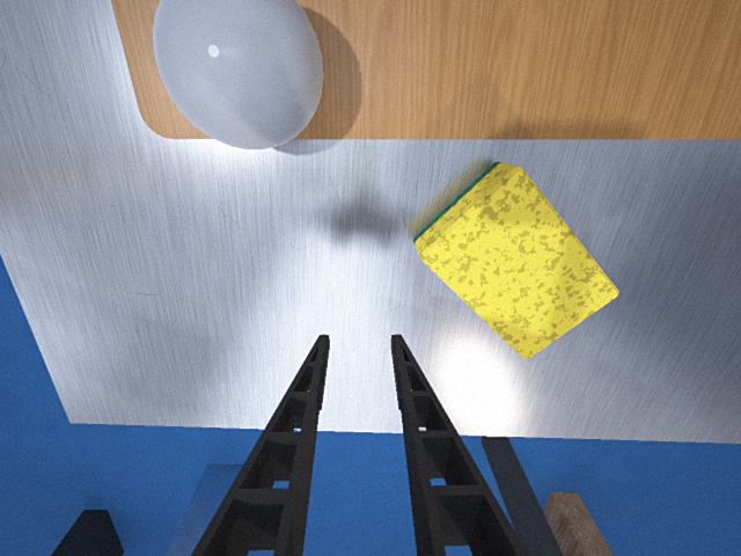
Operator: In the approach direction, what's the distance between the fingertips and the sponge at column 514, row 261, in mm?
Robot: 39 millimetres.
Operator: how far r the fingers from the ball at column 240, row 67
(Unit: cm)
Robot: 12.2 centimetres.
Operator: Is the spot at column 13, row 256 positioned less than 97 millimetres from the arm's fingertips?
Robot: No.
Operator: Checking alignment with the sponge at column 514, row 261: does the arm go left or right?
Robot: Right.
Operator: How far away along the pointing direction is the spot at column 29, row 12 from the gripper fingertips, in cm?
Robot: 7.6 centimetres.
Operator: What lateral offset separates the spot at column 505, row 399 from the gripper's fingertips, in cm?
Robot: Right 11.8 centimetres.
